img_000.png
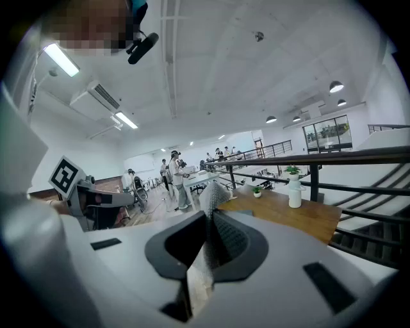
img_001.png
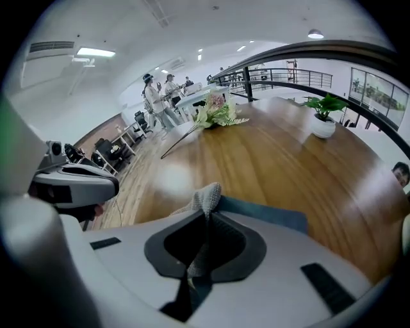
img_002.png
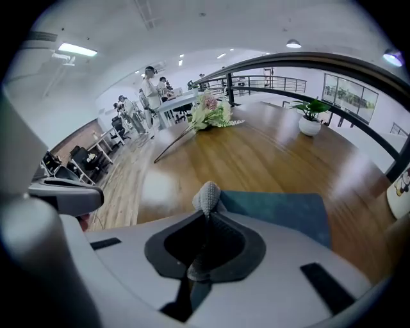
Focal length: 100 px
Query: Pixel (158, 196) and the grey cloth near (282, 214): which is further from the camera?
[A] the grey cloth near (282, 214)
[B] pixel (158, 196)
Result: B
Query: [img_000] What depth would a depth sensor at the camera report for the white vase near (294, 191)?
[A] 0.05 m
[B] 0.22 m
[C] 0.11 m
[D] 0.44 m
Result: D
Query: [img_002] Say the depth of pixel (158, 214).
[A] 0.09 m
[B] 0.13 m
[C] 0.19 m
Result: B
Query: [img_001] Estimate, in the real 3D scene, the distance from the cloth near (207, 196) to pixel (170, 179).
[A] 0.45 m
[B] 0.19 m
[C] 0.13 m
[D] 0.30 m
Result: C
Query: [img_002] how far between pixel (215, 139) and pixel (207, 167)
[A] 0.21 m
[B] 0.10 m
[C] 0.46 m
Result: B
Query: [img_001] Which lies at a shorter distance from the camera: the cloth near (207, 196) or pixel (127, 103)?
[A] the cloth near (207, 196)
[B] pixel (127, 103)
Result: A
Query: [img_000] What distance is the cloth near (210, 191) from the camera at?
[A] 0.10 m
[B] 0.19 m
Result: A
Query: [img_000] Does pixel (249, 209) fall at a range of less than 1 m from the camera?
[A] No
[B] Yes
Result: B
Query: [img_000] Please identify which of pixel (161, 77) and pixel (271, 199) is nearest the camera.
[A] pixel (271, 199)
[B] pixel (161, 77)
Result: A
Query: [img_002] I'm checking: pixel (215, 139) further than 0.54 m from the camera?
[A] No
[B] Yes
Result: A
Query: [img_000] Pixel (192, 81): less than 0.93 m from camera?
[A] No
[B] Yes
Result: A
